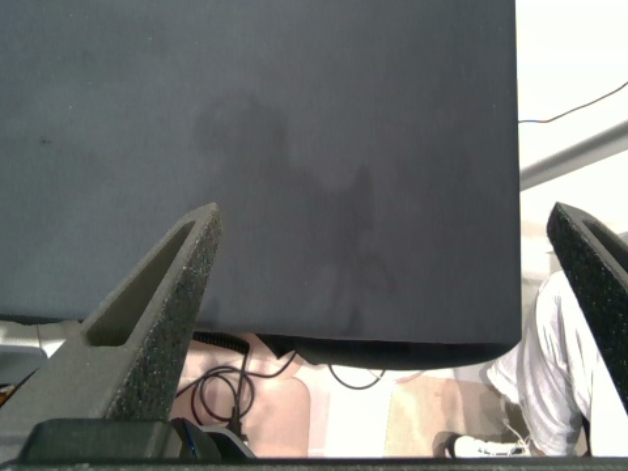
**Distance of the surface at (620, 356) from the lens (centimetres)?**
Roughly 8.6 centimetres

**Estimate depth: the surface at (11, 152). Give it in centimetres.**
Roughly 27.7 centimetres

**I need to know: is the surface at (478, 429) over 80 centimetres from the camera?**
Yes

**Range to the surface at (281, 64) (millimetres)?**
Roughly 329 millimetres

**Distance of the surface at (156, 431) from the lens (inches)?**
Roughly 2.5 inches

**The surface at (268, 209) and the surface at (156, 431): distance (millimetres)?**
Roughly 250 millimetres

